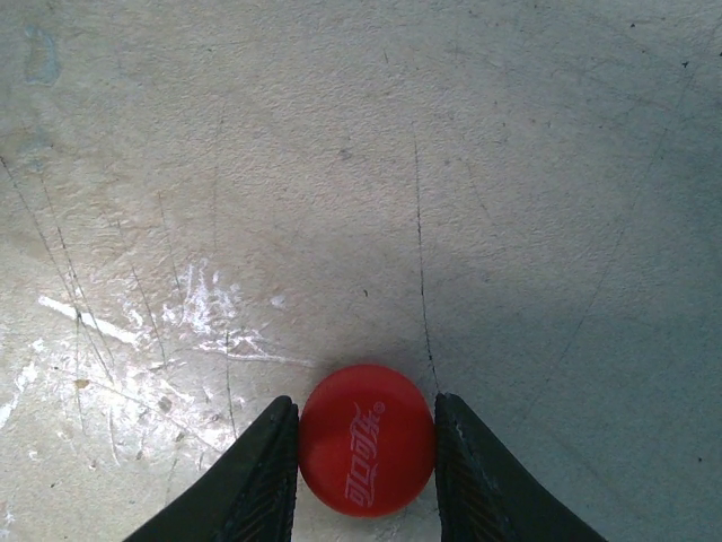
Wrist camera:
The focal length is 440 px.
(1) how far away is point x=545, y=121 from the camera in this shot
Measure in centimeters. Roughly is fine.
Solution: That's 10 centimeters.
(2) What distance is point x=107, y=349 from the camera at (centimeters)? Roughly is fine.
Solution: 11 centimeters or so.
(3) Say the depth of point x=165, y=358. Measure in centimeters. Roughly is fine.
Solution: Around 11 centimeters.
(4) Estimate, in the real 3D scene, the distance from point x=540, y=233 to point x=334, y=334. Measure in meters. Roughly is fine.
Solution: Just about 0.05 meters.
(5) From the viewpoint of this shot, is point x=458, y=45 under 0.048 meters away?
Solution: nope
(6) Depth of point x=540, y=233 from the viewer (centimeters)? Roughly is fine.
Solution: The depth is 10 centimeters.
